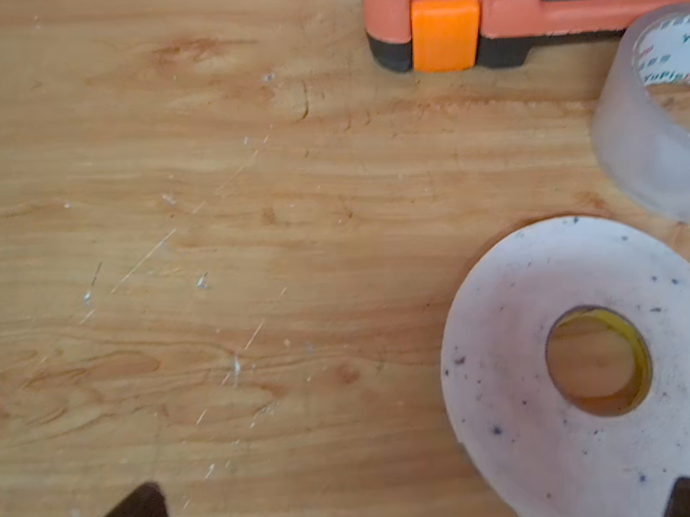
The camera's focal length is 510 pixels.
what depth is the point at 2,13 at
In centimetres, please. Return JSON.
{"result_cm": 35.4}

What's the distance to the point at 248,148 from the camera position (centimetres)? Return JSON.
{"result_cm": 28.0}

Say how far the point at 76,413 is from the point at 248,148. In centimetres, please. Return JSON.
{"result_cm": 13.5}

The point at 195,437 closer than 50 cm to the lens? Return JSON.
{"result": true}

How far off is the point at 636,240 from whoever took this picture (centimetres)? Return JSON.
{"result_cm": 21.4}

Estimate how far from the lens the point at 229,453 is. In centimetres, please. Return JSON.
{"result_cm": 21.6}

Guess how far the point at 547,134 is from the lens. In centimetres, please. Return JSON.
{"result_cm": 25.6}

